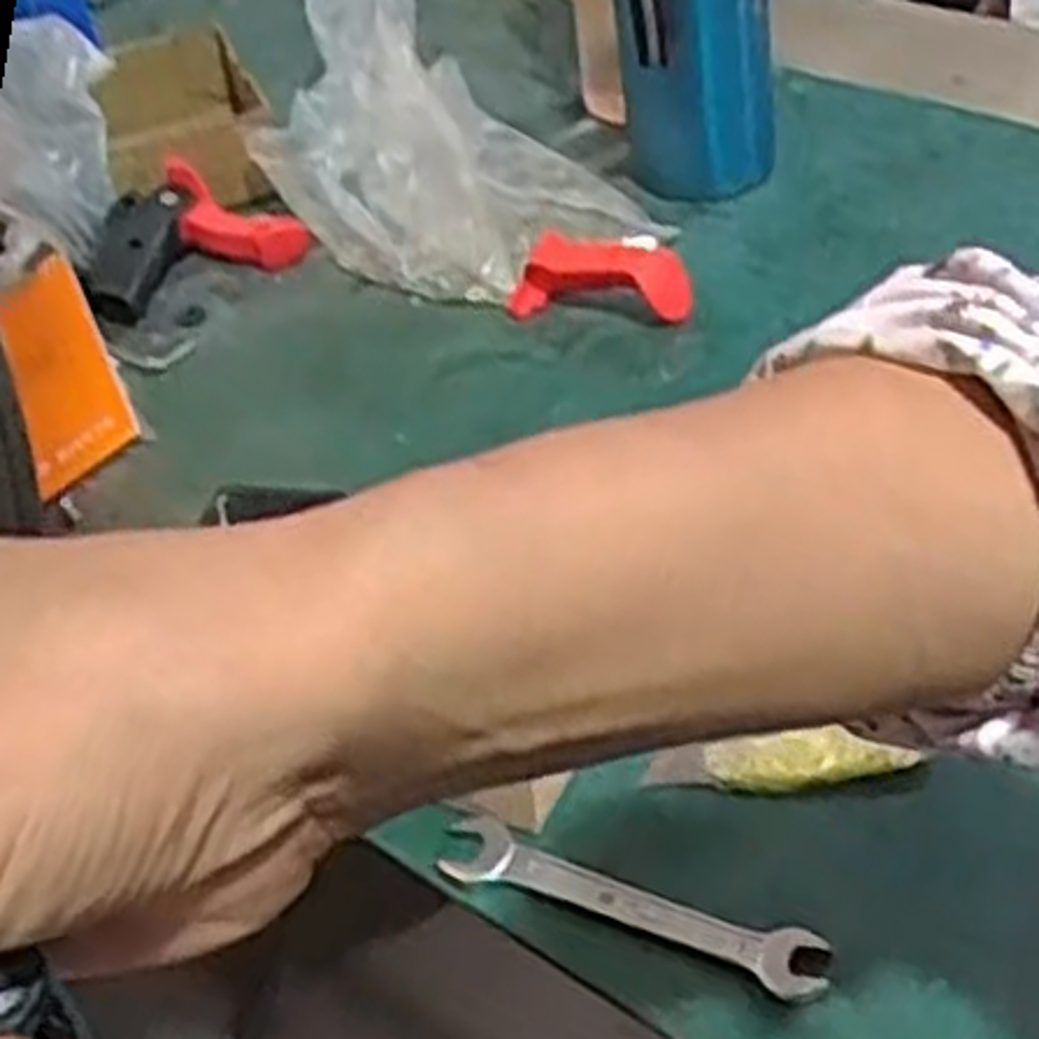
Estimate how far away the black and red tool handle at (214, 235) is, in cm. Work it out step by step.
Edges: (91, 306), (305, 226)
Actual size ≈ 10.8 cm
Size in pixels = √((305 − 91)² + (306 − 226)²) = 228 px
Focal length ≈ 1590 px
Distance from the camera = focal length × actual size / size in pixels = 1590 × 10.8 / 228 = 75.3 cm
